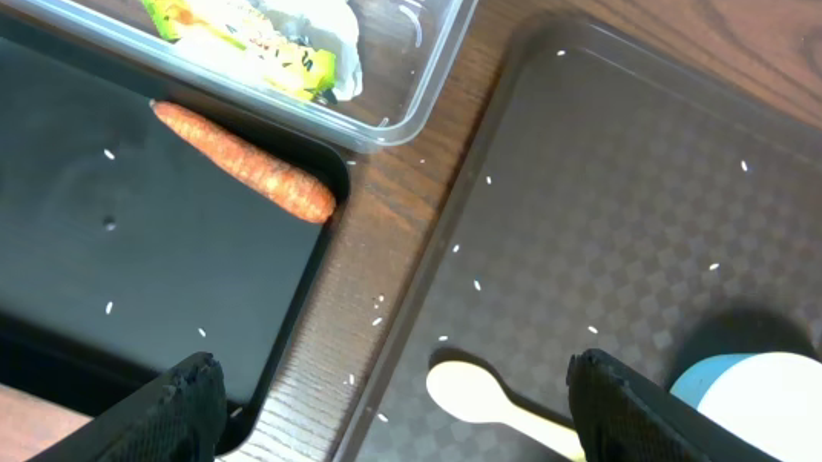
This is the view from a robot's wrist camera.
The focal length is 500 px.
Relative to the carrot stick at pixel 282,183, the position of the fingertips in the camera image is lower.
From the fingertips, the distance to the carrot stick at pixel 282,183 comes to 22 cm.
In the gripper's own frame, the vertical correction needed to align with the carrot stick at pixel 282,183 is 5 cm down.
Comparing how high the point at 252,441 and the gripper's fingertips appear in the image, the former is lower.
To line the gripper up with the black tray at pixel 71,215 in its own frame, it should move 20 cm to the left and 7 cm down.
